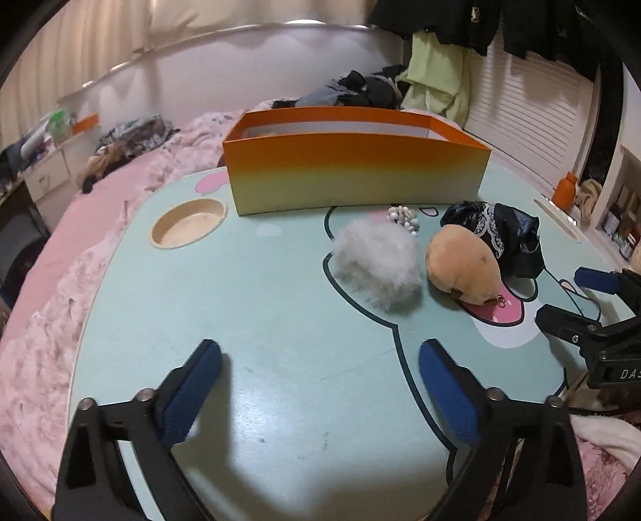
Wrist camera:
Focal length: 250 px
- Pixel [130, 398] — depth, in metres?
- 0.098 m.
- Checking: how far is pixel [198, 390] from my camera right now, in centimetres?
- 8.2 cm.
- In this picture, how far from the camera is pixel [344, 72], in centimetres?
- 99.4 cm.
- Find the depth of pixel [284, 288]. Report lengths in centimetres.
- 15.5 cm.
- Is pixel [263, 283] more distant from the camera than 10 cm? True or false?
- True.
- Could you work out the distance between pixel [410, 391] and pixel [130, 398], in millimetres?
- 156 mm.
